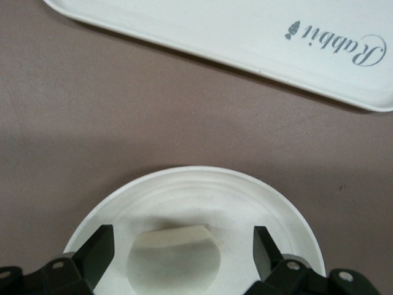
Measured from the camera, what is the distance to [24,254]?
180 mm

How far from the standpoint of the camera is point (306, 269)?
4.02 inches

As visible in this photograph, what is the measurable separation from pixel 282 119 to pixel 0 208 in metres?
0.23

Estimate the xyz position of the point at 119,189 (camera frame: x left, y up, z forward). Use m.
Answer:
(0.055, -0.027, 0.164)

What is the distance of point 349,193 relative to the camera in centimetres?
20.3

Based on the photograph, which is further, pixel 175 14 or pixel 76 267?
pixel 175 14

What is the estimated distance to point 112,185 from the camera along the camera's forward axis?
0.18m

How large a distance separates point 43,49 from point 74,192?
10.7 cm

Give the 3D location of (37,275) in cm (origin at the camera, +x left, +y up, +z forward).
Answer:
(7.0, -5.5, 10.3)

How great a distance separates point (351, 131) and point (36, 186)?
255 mm

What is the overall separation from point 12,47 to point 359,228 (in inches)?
12.25

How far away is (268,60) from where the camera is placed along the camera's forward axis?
0.605 feet

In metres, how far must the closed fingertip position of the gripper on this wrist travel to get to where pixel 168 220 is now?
0.02

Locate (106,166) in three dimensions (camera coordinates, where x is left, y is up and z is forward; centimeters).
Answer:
(7.1, -1.3, 18.2)

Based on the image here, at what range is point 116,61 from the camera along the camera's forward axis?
177mm

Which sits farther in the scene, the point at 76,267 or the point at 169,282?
the point at 169,282

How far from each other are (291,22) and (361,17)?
59 mm

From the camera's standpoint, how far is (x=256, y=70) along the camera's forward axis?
18.1cm

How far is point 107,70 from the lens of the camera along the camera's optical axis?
0.18 metres

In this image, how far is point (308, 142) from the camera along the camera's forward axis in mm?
196

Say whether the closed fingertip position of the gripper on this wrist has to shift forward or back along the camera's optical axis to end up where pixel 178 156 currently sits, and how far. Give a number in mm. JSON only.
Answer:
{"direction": "forward", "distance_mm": 22}

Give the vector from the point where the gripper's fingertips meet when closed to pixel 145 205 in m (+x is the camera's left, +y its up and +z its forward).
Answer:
(0.029, 0.021, 0.014)

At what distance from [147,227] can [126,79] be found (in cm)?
11.3

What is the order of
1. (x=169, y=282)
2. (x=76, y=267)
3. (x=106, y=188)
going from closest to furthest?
(x=76, y=267) < (x=169, y=282) < (x=106, y=188)

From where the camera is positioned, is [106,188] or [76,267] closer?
[76,267]

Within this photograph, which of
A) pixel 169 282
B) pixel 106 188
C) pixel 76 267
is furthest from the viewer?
pixel 106 188

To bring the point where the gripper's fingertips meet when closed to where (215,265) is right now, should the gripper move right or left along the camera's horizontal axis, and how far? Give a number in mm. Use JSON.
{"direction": "right", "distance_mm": 23}
